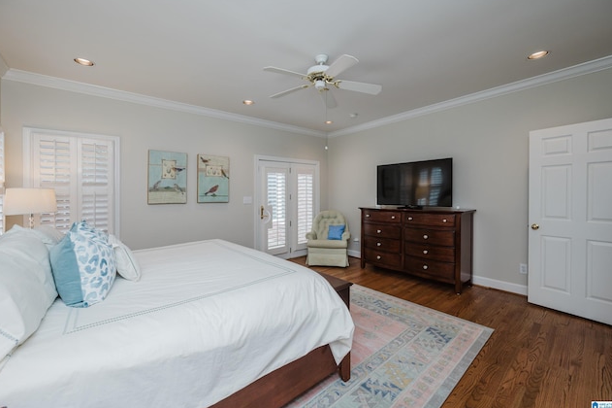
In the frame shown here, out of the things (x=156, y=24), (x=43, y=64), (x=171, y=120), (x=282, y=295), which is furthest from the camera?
(x=171, y=120)

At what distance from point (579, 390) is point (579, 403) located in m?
0.16

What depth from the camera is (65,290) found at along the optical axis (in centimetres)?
133

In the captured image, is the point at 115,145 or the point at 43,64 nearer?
the point at 43,64

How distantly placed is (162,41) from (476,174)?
4.03 meters

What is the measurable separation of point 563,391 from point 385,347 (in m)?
1.13

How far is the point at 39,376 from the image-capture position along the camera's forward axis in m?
0.89

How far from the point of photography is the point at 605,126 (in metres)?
2.57

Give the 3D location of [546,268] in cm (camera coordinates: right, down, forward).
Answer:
(270, 72, 296)

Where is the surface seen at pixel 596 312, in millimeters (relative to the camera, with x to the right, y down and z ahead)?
(2898, 1077, 2628)

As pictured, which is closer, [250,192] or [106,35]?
[106,35]

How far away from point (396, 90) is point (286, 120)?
2.04 m

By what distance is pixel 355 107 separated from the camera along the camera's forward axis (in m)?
4.01

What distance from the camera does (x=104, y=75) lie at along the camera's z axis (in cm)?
292

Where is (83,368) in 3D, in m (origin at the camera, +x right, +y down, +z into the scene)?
(-0.80, 0.60, 0.95)

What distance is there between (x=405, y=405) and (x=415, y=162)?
3.25m

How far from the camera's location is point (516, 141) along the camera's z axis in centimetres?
334

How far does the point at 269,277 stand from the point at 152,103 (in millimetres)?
3243

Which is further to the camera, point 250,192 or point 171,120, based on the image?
point 250,192

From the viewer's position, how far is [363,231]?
4513mm

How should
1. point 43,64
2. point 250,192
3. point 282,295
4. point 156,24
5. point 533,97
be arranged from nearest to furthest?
point 282,295 < point 156,24 < point 43,64 < point 533,97 < point 250,192

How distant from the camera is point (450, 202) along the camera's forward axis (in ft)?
12.2

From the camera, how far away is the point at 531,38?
7.51 feet
